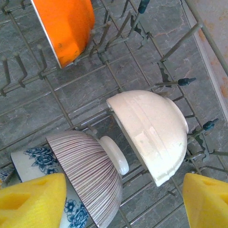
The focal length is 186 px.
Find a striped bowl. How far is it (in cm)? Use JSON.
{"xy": [89, 166], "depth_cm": 15.9}
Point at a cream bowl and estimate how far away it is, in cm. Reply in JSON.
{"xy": [153, 133], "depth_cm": 17.0}
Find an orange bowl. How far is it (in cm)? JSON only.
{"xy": [66, 24], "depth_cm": 17.7}
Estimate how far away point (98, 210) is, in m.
0.15
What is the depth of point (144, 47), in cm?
34.1
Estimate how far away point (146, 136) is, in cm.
16.8
